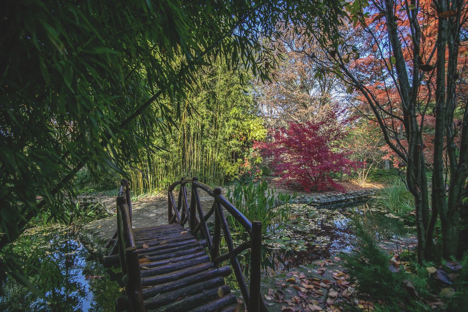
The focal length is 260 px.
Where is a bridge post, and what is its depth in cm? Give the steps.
Position in the image: (216, 225)
Edge pixels: (216, 265), (218, 187)
Apparent span = sqrt((218 - 216)**2 + (265 - 187)**2) = 78 px
Actual span ~ 97.3 cm
Depth = focal length * actual span / apparent span = 260 * 97.3 / 78 = 324.3 cm
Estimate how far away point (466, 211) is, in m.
2.967
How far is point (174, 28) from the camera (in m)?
2.125
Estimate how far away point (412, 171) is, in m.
2.812
